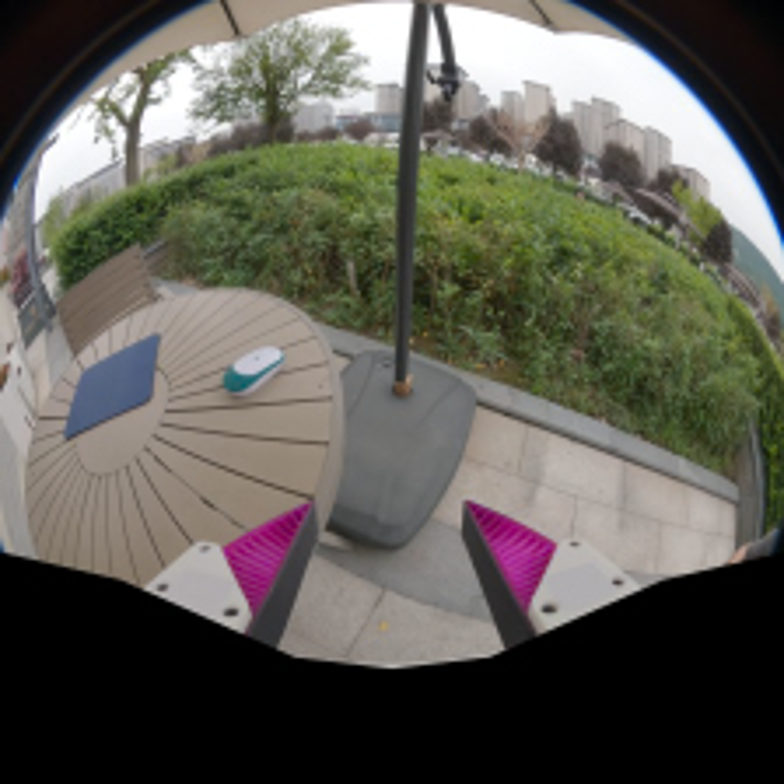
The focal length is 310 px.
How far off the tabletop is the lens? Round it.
30 centimetres
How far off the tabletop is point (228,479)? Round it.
0 centimetres
